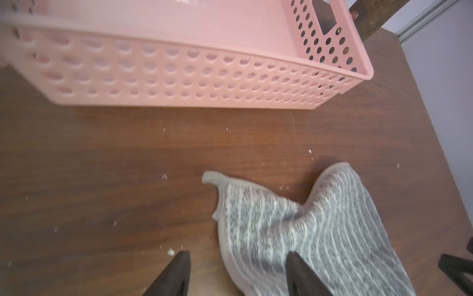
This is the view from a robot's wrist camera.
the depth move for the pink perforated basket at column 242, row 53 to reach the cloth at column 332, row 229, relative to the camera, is farther
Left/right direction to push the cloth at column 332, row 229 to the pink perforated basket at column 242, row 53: left.
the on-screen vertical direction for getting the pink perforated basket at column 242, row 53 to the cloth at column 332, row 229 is down
